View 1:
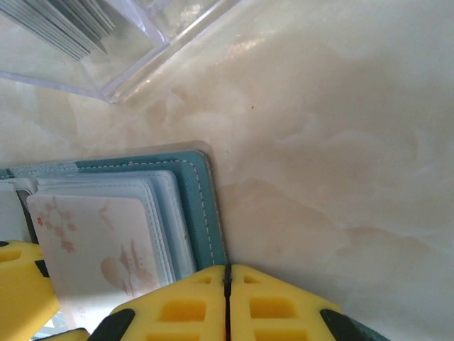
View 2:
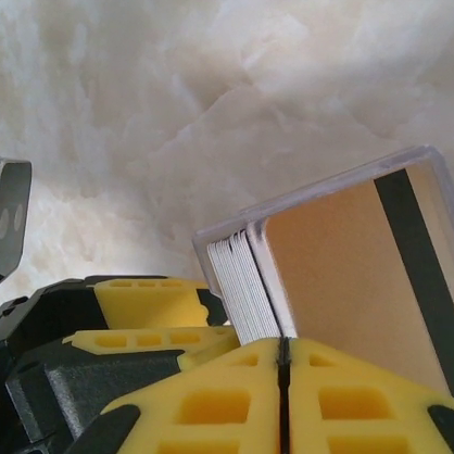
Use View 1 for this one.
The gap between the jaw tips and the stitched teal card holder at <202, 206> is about 2.7 centimeters.
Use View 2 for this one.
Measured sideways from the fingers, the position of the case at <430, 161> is 5.1 centimeters to the right.
